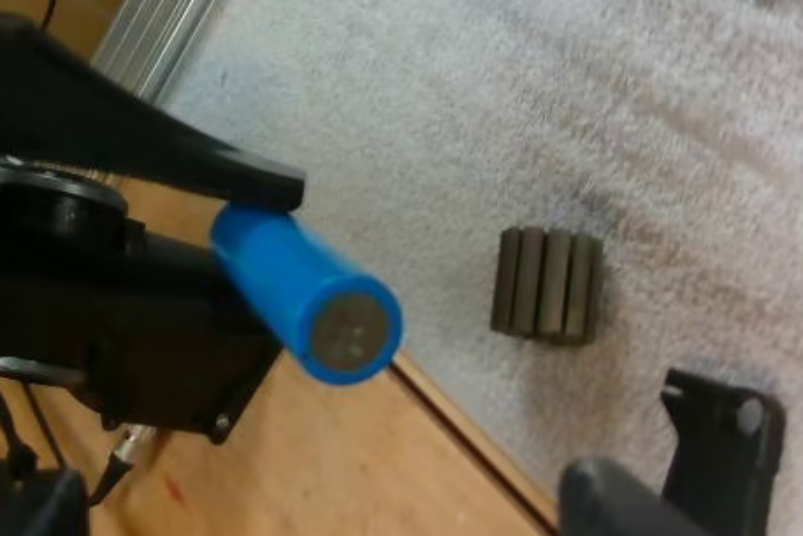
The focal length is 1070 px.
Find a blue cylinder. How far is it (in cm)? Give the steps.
Location: (303, 294)
Endpoints: (272, 331), (331, 252)
Size in the image = √((331 - 272)² + (331 - 252)²) = 99 px
Actual size ≈ 1.7 cm
Distance from the camera = focal length · actual size / size in the image = 1070 · 1.7 / 99 = 18.4 cm
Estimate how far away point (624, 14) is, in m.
0.455
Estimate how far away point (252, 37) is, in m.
0.639
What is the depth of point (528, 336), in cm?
42.8
